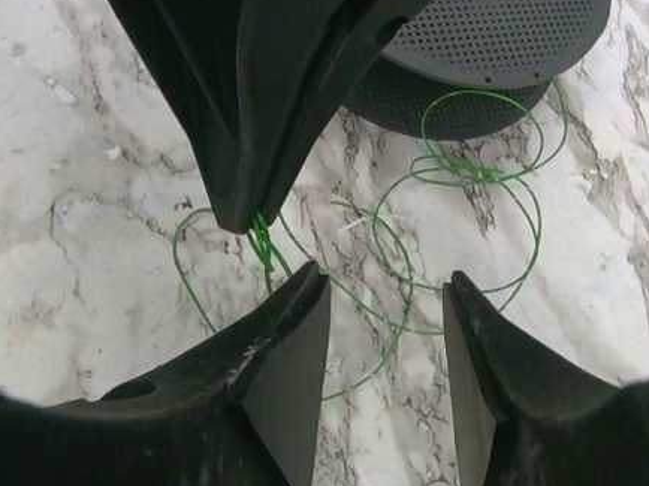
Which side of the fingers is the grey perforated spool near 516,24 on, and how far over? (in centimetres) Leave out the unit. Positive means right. 6.8
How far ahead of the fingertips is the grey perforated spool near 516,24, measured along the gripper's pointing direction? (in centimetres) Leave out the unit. 20.7
